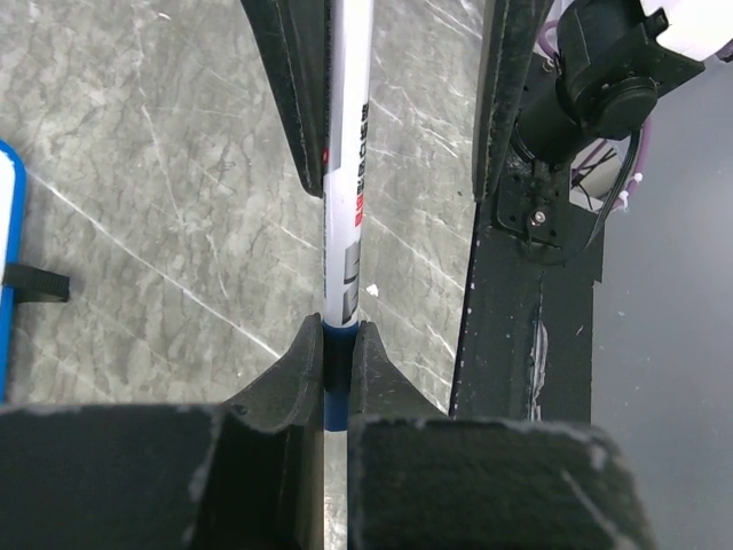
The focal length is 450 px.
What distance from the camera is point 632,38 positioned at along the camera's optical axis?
268mm

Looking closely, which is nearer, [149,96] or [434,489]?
[434,489]

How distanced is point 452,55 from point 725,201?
32.9cm

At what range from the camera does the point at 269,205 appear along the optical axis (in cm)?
32.1

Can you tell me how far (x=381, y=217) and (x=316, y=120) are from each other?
0.246 meters

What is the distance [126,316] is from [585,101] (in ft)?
1.099

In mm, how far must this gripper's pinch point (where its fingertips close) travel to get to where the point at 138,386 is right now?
179

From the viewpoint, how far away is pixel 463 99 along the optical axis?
405mm

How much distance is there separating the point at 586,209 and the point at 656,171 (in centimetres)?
10.9

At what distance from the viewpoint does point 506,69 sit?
89 millimetres

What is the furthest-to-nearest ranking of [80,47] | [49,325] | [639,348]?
[639,348] > [80,47] > [49,325]

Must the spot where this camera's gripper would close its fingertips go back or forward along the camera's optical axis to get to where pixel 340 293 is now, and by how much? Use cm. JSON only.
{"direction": "back", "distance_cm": 2.6}

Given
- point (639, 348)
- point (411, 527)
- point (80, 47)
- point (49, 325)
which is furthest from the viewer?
point (639, 348)

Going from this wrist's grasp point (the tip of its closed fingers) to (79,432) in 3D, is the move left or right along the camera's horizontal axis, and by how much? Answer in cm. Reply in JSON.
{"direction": "left", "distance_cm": 1.6}

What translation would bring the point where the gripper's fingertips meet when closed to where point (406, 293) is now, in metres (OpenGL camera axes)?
(0.036, 0.006, -0.184)

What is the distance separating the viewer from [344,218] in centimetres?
11.2

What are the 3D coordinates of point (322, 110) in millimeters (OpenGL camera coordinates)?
(-10, 38, -101)

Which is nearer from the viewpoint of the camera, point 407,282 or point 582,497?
point 582,497

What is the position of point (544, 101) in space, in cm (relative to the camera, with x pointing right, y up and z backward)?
(14.4, 14.2, -35.8)

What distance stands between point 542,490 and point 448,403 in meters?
0.301

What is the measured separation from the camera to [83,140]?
0.970ft

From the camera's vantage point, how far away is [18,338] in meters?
0.254

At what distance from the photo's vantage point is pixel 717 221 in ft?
1.494

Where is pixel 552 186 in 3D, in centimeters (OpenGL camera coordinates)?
(16.4, 8.0, -39.0)

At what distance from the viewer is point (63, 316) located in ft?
0.864

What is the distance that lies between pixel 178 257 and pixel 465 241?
21.5cm

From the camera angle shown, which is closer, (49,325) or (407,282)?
(49,325)
